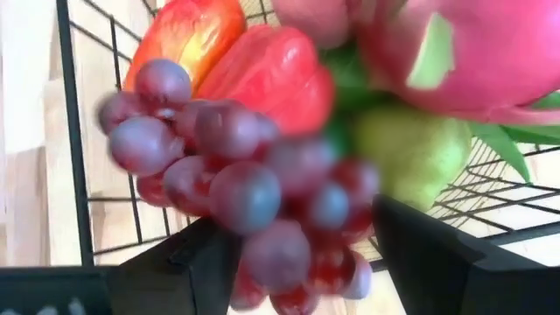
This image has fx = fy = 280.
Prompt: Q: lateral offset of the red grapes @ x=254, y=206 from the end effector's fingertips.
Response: Left: 0.7 in.

